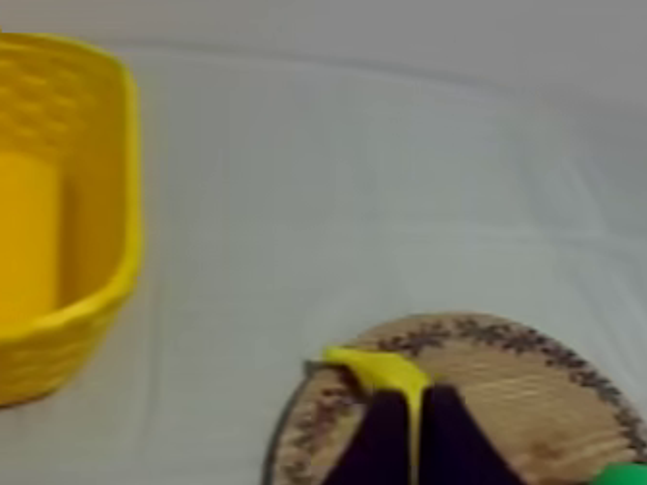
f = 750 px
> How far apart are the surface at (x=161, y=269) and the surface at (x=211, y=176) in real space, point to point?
About 10.1 cm
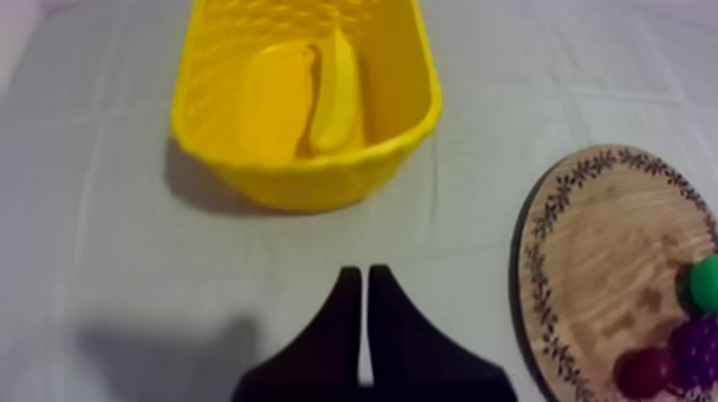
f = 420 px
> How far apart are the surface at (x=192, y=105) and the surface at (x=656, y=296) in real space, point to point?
About 47.7 cm
